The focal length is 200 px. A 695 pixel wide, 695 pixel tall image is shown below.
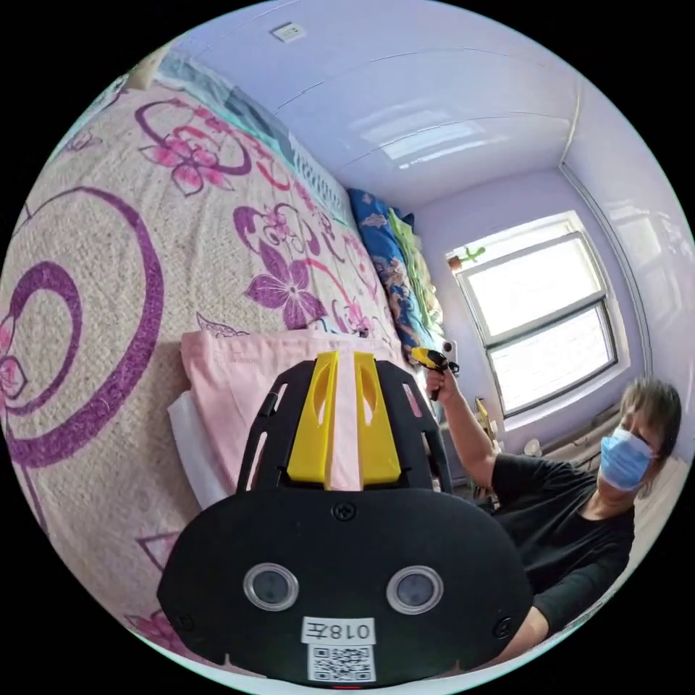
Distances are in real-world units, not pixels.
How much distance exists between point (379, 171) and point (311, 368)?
1.784 meters

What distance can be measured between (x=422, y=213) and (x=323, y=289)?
6.348 feet

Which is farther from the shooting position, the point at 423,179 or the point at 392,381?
the point at 423,179

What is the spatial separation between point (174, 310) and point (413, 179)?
199.4 cm

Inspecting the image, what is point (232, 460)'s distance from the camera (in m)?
0.147

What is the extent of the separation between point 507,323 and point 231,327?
2067 mm

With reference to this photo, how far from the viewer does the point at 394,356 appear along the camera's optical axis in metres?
0.846

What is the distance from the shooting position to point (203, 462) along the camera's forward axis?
12.6cm

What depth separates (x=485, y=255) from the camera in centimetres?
155.9

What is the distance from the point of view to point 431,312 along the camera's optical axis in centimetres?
124.6

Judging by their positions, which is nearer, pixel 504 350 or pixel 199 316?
pixel 199 316

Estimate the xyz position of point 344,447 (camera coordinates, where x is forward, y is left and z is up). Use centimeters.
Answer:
(29.7, 0.8, -14.4)

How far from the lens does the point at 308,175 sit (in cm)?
70.6

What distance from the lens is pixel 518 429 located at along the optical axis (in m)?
1.406

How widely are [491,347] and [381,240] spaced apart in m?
1.411

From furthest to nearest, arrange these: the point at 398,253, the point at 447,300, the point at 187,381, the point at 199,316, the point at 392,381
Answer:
the point at 447,300 → the point at 398,253 → the point at 199,316 → the point at 187,381 → the point at 392,381

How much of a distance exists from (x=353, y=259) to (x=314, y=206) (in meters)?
0.269

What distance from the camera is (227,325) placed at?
0.660 feet

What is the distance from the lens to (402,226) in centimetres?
135.3

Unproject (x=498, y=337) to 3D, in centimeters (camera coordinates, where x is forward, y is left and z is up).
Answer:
(155.9, -135.5, 15.4)

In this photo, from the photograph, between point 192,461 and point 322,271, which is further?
point 322,271

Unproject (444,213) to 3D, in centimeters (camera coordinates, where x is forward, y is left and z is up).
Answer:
(159.1, -92.9, 137.8)

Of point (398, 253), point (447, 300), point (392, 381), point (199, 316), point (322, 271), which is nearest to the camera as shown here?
point (392, 381)
